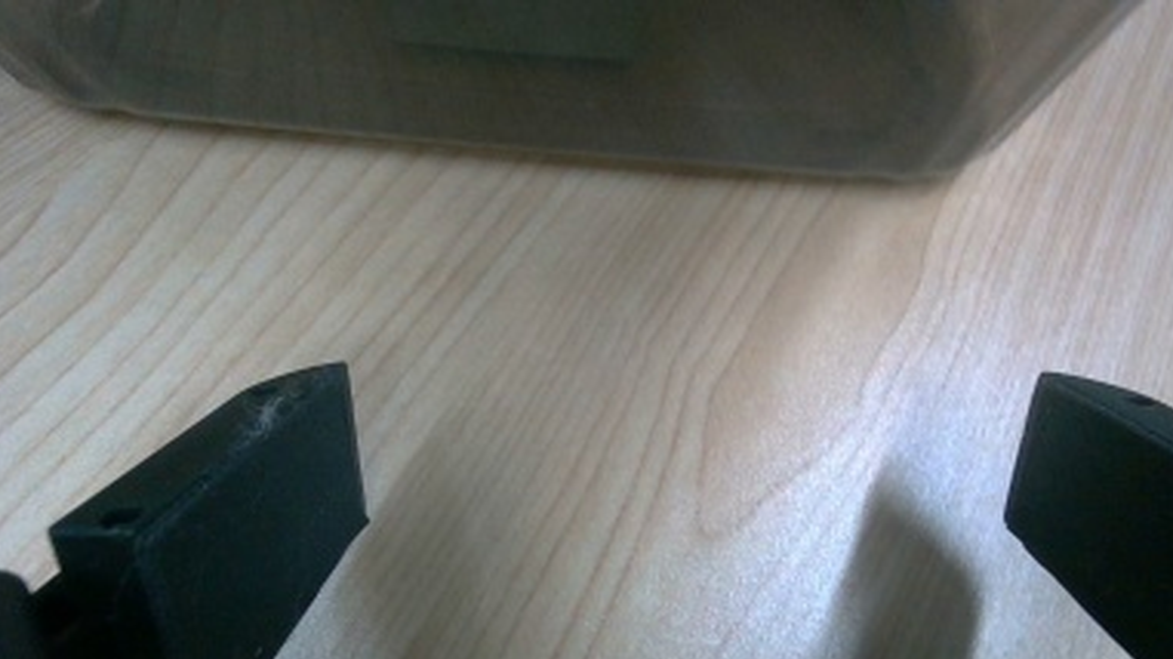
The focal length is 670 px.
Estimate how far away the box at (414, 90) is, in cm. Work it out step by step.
Physical span ≈ 18.2 cm
Opposite edges: (41, 90), (1051, 90)
Span in pixels = 1051 - 41 = 1010 px
Depth = focal length * physical span / span in pixels = 670 * 18.2 / 1010 = 12.1 cm
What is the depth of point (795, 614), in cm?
9.9
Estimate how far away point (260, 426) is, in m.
0.068
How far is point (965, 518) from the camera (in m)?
0.106
